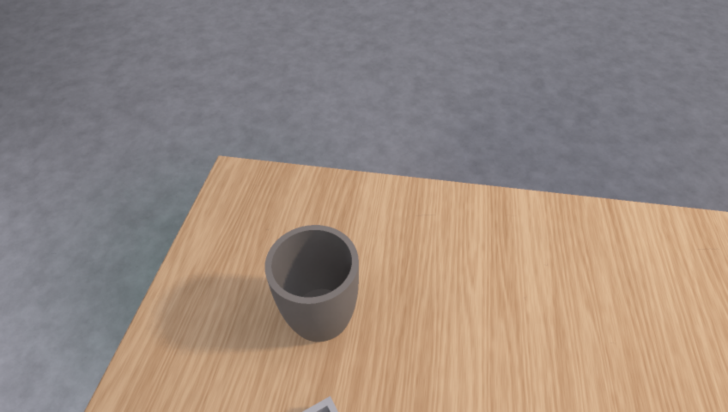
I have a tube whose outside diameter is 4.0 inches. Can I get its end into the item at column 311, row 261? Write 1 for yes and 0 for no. 0
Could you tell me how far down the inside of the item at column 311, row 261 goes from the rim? 2.4 inches.
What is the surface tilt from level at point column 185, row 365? 0 degrees.
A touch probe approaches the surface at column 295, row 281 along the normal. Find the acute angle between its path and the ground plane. 9 degrees.
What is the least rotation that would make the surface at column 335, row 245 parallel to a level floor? 89 degrees.
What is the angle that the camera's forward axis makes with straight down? 40 degrees.
